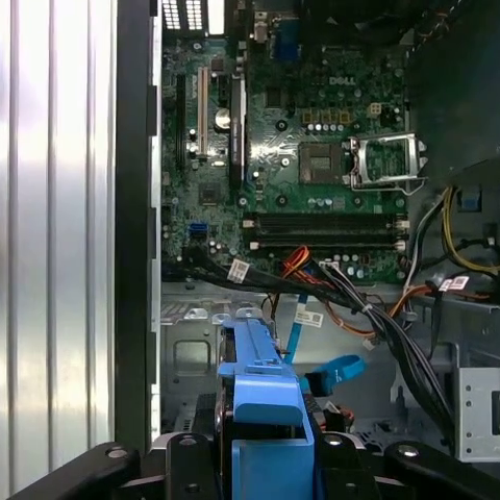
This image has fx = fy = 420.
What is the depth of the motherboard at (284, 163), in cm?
39.2
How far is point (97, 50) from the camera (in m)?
0.43
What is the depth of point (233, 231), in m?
0.41
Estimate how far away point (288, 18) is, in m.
0.38
